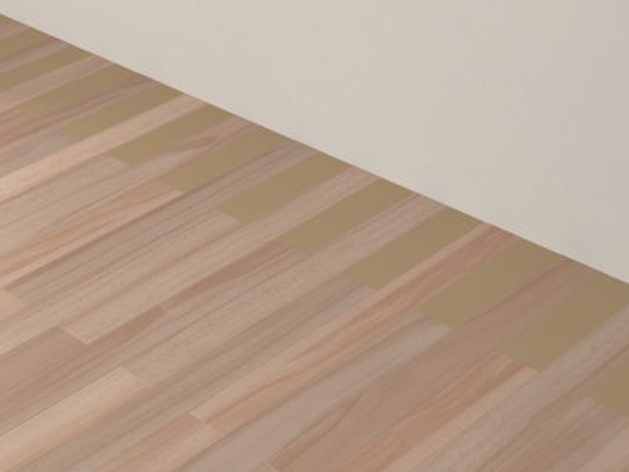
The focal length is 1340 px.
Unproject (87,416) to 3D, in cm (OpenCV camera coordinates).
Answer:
(-34, 27, 205)

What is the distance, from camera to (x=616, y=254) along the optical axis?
223 centimetres

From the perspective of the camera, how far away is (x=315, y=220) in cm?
248

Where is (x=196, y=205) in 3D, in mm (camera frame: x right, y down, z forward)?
(-224, -59, 2556)

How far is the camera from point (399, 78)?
2439mm

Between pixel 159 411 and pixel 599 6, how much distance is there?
0.91 metres

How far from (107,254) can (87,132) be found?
1.63 feet

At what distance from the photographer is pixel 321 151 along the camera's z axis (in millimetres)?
2702

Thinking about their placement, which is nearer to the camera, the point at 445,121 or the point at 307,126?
the point at 445,121

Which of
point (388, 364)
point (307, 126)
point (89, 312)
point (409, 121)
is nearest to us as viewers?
point (388, 364)

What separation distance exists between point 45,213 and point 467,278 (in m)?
0.83

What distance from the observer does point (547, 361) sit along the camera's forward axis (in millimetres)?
2079

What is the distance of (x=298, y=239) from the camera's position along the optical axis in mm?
2430

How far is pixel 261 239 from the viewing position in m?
2.44

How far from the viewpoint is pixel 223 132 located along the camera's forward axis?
2.80 m

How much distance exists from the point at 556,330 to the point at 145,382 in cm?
65

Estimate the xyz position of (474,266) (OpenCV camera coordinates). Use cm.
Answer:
(28, 5, 231)

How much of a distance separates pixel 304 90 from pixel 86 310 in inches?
26.2

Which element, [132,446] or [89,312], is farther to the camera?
[89,312]

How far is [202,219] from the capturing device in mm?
2512

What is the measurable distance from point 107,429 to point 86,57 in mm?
1383

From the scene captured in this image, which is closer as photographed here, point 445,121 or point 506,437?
point 506,437

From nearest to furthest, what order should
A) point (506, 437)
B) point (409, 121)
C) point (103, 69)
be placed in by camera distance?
1. point (506, 437)
2. point (409, 121)
3. point (103, 69)
